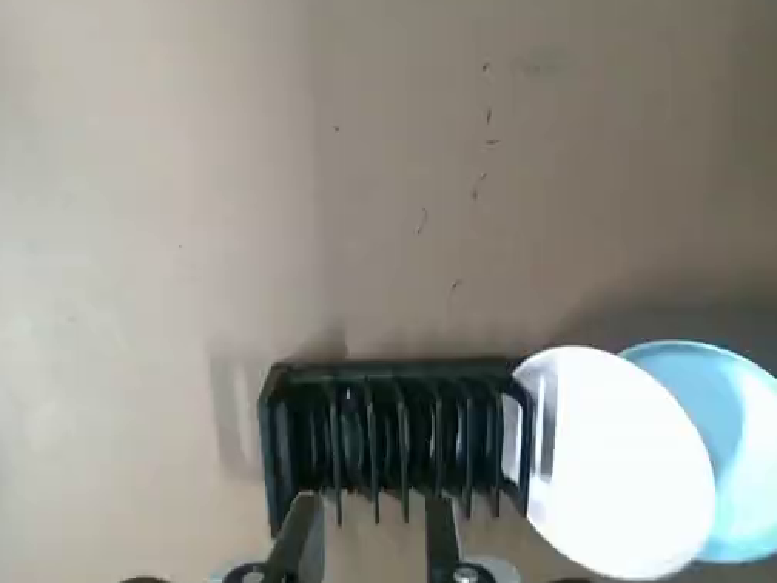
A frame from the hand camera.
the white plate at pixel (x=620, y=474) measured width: 144 mm
